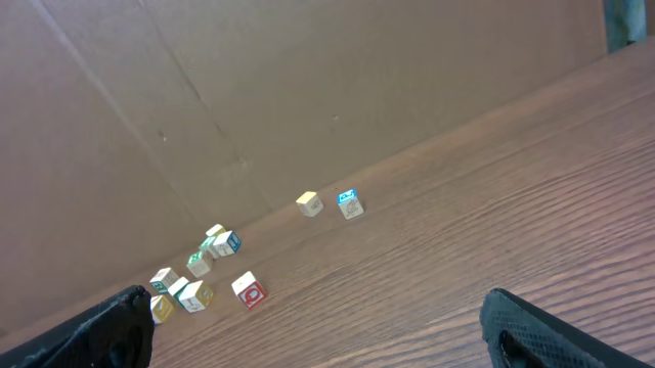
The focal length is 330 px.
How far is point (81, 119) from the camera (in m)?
0.583
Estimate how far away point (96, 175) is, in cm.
62.8
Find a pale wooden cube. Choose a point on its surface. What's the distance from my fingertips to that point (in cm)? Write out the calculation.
Where the fingertips would meet: pixel (324, 304), depth ≈ 9.5 cm
Pale wooden cube: pixel (197, 295), depth ≈ 46.7 cm
Ahead = object depth − fingertip depth = 46.7 − 9.5 = 37.2 cm
Right of the fingertips ≈ -18.0 cm
Down from the fingertips ≈ 12.6 cm
Total distance = √(ahead² + right² + down²) = √(37.2² + (-18.0)² + 12.6²) = 43.2 cm
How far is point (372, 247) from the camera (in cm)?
41.7
